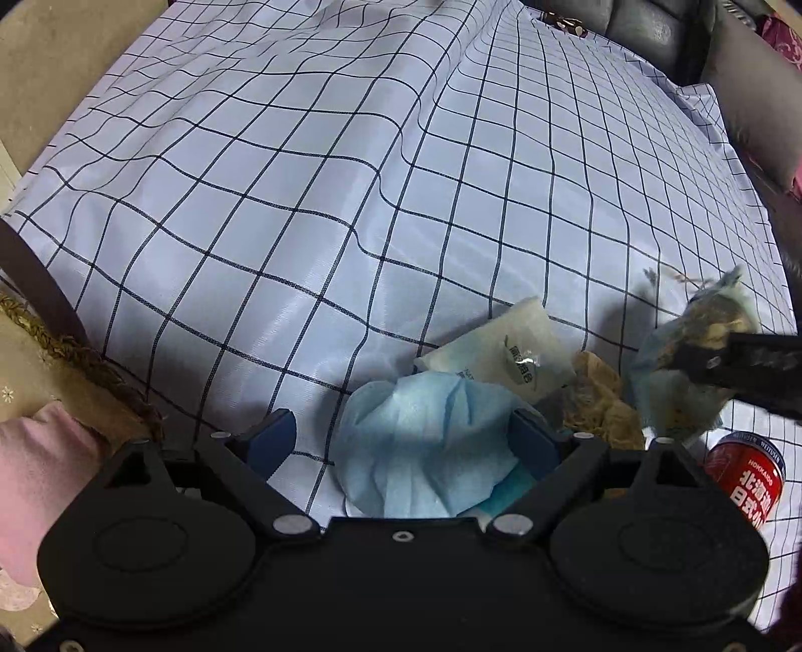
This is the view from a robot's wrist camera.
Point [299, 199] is 27 millimetres above the table.
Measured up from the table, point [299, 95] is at 28 millimetres.
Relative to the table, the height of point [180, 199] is 29 millimetres.
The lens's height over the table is 186 millimetres.
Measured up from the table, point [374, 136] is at 35 millimetres.
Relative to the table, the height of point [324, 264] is 23 millimetres.
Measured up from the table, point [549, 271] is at 0 millimetres.
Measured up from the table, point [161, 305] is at 25 millimetres.
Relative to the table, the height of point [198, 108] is 29 millimetres.
